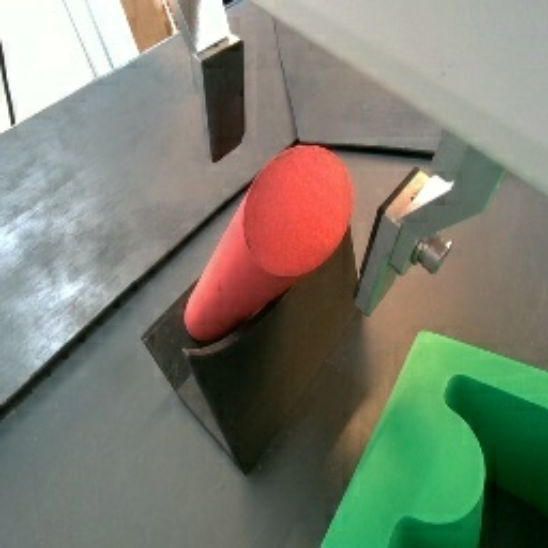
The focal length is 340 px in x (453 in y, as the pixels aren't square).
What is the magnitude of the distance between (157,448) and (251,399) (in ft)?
0.283

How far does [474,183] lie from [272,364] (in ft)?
0.412

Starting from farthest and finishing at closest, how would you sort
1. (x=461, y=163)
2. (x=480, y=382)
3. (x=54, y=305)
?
(x=54, y=305), (x=480, y=382), (x=461, y=163)

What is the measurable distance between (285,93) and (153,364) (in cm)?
36.5

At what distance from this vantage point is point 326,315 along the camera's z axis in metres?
0.215

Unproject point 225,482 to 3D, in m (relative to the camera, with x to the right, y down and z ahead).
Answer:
(-0.024, 0.089, 0.192)

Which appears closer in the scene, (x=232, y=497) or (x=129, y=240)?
(x=232, y=497)

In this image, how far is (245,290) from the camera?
0.142 m

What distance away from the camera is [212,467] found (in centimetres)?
20.1

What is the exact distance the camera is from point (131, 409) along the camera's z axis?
0.831ft

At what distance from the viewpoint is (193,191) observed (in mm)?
411

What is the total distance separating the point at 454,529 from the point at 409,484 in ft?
0.050

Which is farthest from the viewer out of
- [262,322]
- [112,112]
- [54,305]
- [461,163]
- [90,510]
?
[112,112]

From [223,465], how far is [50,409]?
18.2cm

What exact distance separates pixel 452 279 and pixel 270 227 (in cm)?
17.0

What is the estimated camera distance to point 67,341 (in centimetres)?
32.6

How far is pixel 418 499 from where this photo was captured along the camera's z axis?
109 millimetres

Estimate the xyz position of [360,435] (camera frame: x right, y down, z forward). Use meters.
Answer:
(0.051, 0.066, 0.184)

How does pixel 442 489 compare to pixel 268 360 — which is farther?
pixel 268 360

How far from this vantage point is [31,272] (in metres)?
0.334

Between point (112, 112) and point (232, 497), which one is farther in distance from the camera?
point (112, 112)

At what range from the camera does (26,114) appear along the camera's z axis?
18.23 inches

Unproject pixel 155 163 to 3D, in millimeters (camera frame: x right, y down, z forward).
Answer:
(-137, -103, 408)
